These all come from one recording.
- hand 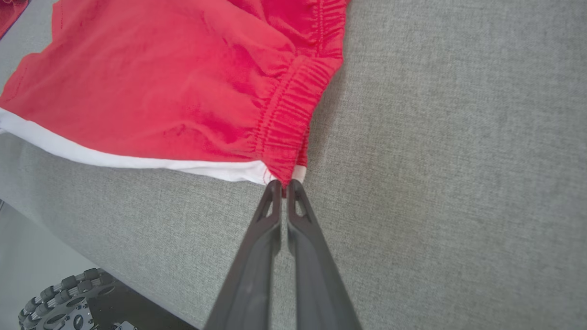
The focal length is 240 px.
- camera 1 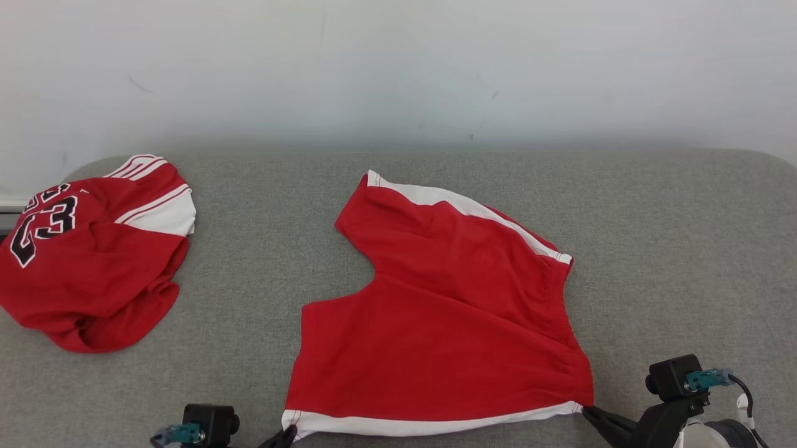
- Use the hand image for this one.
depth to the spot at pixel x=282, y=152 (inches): 4.8
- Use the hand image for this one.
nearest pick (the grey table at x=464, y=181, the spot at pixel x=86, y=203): grey table at x=464, y=181
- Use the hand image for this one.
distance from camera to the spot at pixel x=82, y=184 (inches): 7.1
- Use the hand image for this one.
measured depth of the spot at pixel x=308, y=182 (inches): 4.9
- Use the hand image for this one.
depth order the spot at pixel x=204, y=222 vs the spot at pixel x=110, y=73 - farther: spot at pixel x=110, y=73
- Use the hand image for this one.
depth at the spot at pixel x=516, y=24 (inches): 4.4
